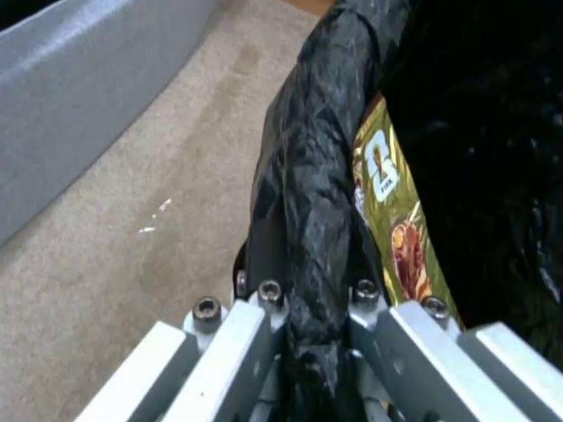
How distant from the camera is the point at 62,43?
1.236 ft

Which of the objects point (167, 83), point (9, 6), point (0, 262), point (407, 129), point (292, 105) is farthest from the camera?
point (167, 83)

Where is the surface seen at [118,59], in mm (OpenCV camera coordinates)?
(-242, -169, 467)

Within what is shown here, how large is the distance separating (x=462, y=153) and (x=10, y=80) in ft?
1.465

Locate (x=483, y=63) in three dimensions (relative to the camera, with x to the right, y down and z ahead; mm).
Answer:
(125, -68, 204)

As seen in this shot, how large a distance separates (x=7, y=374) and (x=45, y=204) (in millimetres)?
178

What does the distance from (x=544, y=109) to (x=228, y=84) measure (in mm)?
560

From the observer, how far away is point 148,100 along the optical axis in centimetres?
57.8

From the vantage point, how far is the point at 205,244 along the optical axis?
488 mm

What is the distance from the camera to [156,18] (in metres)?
0.509

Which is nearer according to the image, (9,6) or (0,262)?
(9,6)

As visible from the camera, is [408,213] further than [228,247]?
No

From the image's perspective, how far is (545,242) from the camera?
0.669 ft

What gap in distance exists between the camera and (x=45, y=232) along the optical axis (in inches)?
17.40

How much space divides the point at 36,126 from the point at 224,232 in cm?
26.9

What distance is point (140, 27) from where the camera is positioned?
48.3 cm

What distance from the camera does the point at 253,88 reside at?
67.5 centimetres

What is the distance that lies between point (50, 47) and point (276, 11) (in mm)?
583

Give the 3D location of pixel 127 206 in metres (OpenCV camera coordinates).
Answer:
(-0.240, -0.005, 0.489)

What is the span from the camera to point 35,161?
407mm

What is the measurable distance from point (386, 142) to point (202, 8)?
57.3 cm

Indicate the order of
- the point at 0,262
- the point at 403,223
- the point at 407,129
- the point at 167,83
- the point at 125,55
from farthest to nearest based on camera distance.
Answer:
the point at 167,83, the point at 125,55, the point at 0,262, the point at 407,129, the point at 403,223

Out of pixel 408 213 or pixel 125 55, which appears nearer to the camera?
pixel 408 213
